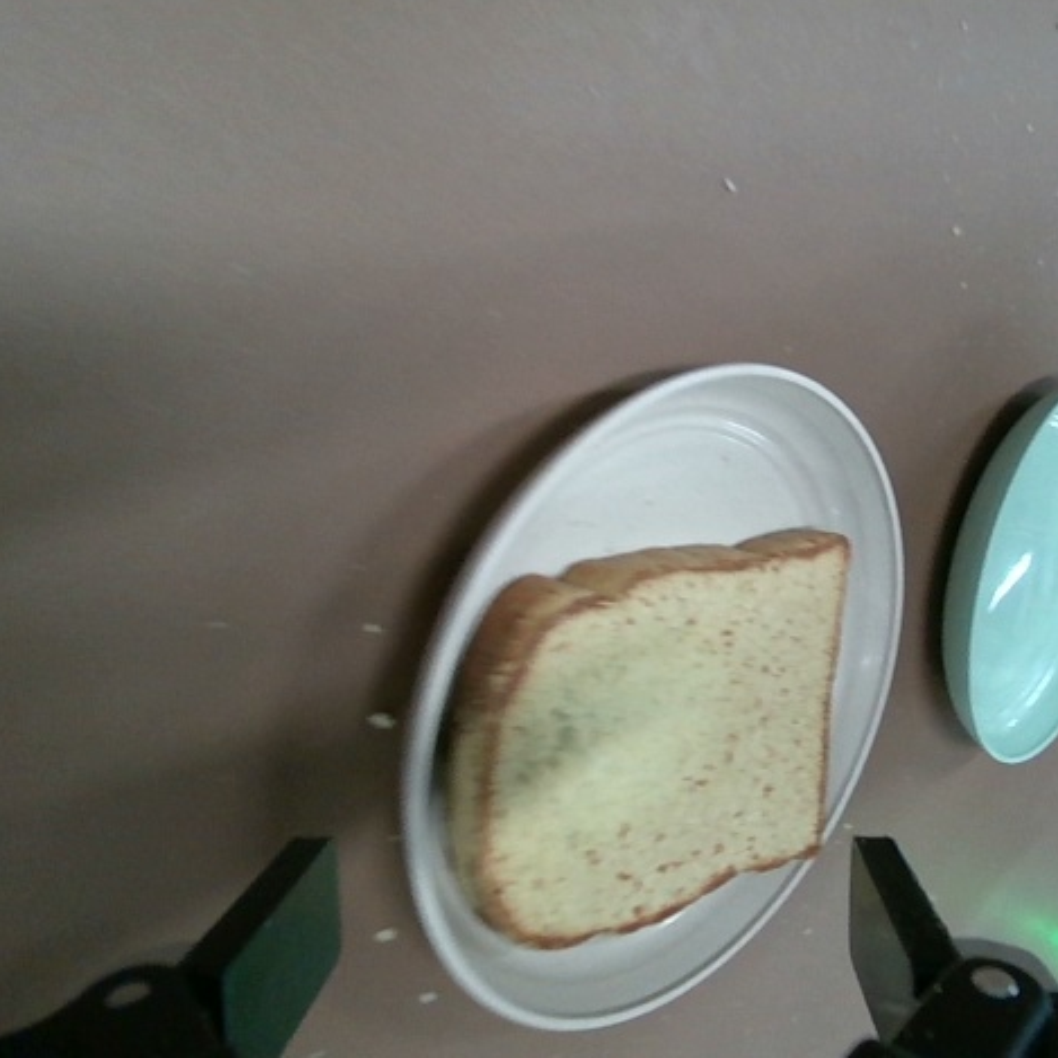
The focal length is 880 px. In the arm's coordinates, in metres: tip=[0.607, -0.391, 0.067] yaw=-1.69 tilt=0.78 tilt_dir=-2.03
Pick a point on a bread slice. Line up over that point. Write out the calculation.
Bread slice: pixel (641, 725)
Where the gripper would land: (433, 734)
Gap right in the picture ≈ 0.059 m
Gap up in the picture ≈ -0.019 m
Picture right, in the arm's axes = (cos(yaw), sin(yaw)) = (cos(-1.69), sin(-1.69)) = (-0.119, -0.993)
Picture up, in the arm's axes = (-sin(yaw), cos(yaw)) = (0.993, -0.119)
Move = gap right × picture right + gap up × picture up = 0.059 × (-0.119, -0.993) + (-0.019) × (0.993, -0.119) = (-0.026, -0.056) m
New position = tip + move = (0.607, -0.391) + (-0.026, -0.056) = (0.581, -0.447) m
Distance to move = √((-0.026)² + (-0.056)²) = 0.062 m
Lined up already (within 0.02 m)? 0.062 ≥ 0.02, so no
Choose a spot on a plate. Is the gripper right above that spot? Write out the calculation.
Plate: pixel (1043, 560)
Where the gripper would land: (433, 734)
Gap right in the picture ≈ 0.369 m
Gap up in the picture ≈ -0.060 m, after correcting for the viewing angle (in raw pixels, the point is above the landing spot)
Picture right, in the arm's axes = (cos(yaw), sin(yaw)) = (cos(-1.69), sin(-1.69)) = (-0.119, -0.993)
Picture up, in the arm's axes = (-sin(yaw), cos(yaw)) = (0.993, -0.119)
Move = gap right × picture right + gap up × picture up = 0.369 × (-0.119, -0.993) + (-0.060) × (0.993, -0.119) = (-0.103, -0.359) m
New position = tip + move = (0.607, -0.391) + (-0.103, -0.359) = (0.504, -0.750) m
Distance to move = √((-0.103)² + (-0.359)²) = 0.373 m
Lined up (within 0.02 m)? 0.373 ≥ 0.02, so no
